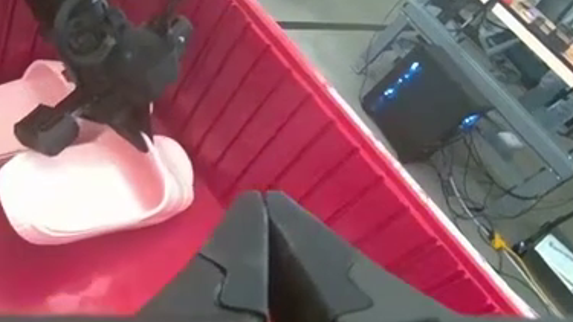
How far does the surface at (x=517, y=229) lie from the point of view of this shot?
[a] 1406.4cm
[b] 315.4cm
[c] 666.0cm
b
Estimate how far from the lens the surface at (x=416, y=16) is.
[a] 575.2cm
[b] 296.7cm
b
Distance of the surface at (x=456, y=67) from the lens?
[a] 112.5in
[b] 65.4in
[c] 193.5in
a
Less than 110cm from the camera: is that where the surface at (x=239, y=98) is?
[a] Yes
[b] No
a
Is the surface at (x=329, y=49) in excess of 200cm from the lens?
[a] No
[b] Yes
b
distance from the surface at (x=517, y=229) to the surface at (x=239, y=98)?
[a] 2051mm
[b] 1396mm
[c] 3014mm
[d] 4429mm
c
